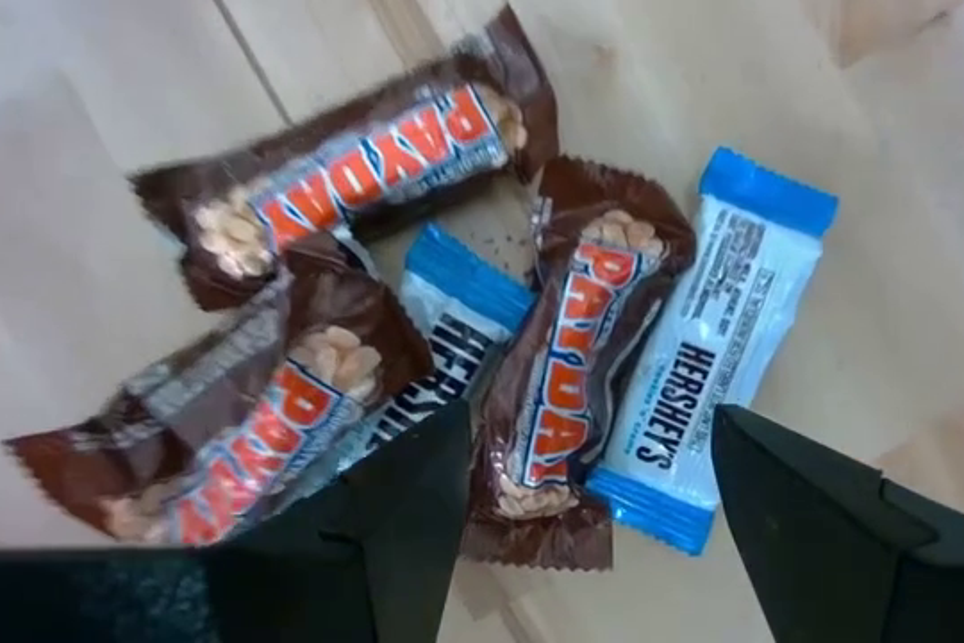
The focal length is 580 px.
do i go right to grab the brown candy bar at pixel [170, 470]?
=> No
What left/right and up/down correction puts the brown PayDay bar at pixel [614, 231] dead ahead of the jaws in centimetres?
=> 1 centimeter right and 3 centimeters up, roughly.
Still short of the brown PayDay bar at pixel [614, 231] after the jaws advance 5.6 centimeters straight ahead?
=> No
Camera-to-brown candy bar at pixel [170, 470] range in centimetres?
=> 13 centimeters or so.
